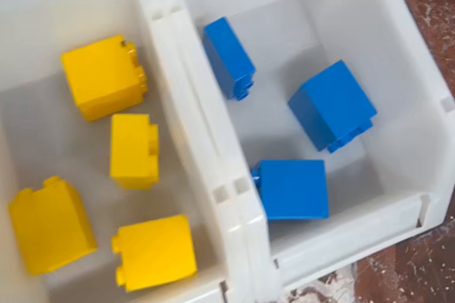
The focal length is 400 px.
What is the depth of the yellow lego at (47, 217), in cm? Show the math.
True size ≈ 4.1 cm
Edges: (38, 190), (64, 265)
Apparent size = √((64 - 38)² + (265 - 190)²) = 79 px
Distance from the camera = focal length · true size / apparent size = 400 · 4.1 / 79 = 20.8 cm
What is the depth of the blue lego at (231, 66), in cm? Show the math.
True size ≈ 4.8 cm
Edges: (210, 23), (246, 95)
Apparent size = √((246 - 210)² + (95 - 23)²) = 80 px
Distance from the camera = focal length · true size / apparent size = 400 · 4.8 / 80 = 24.0 cm
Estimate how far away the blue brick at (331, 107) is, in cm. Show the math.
True size ≈ 4.2 cm
Edges: (312, 78), (352, 139)
Apparent size = √((352 - 312)² + (139 - 78)²) = 73 px
Distance from the camera = focal length · true size / apparent size = 400 · 4.2 / 73 = 23.0 cm
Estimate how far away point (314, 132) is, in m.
0.258
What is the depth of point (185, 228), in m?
0.220
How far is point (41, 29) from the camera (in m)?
0.217
